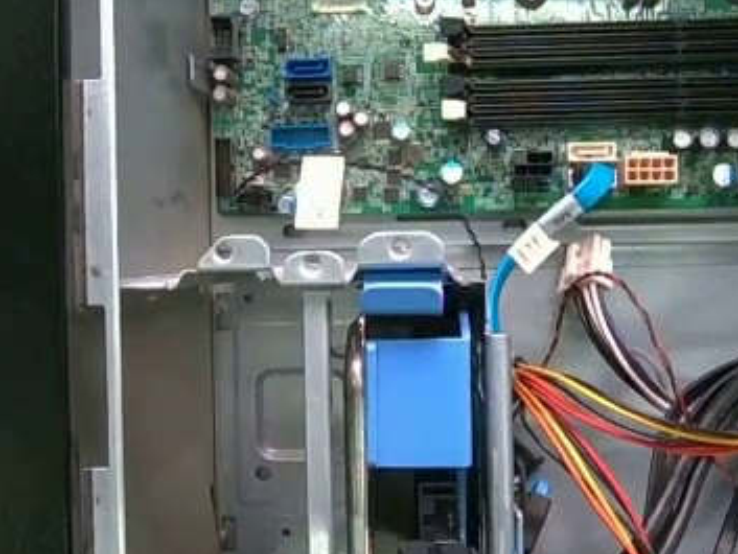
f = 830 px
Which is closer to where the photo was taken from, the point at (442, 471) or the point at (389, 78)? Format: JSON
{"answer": "point at (442, 471)"}
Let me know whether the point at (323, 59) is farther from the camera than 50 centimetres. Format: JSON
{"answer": false}
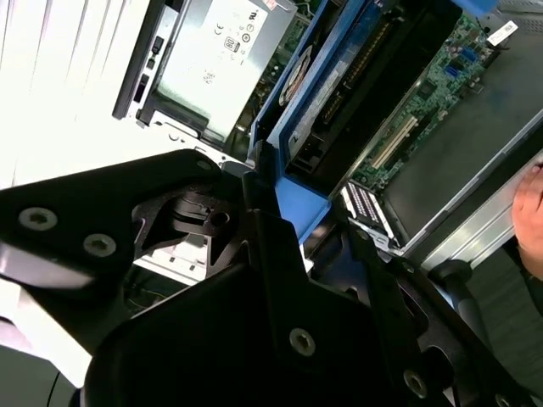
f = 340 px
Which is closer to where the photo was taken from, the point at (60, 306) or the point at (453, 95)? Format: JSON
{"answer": "point at (60, 306)"}
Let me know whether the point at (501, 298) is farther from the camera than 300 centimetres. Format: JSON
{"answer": false}
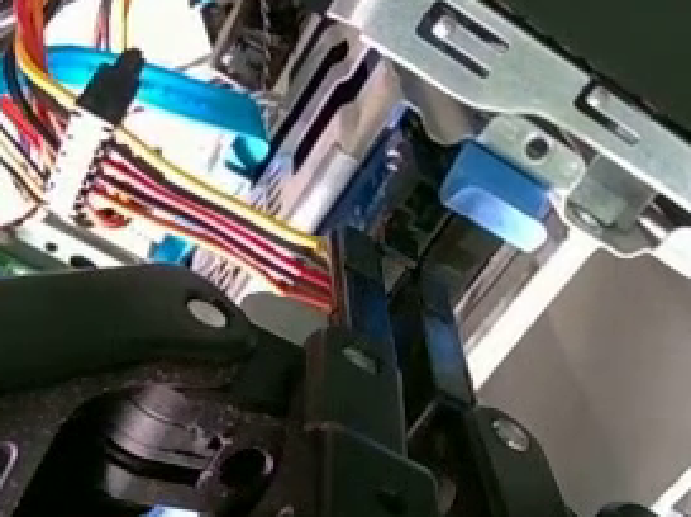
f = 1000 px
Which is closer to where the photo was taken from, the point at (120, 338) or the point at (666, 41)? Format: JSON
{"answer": "point at (120, 338)"}
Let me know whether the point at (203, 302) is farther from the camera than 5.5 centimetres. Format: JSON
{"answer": true}
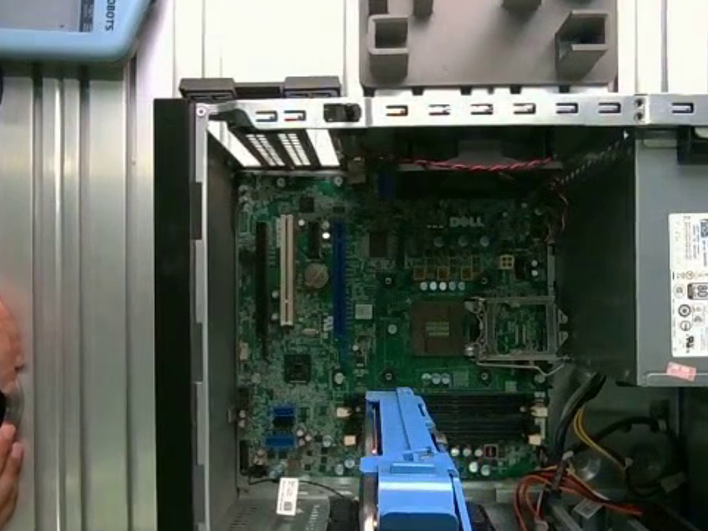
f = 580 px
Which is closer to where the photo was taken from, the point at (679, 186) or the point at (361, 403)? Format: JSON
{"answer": "point at (679, 186)"}
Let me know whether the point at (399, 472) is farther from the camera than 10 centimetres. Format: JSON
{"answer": true}
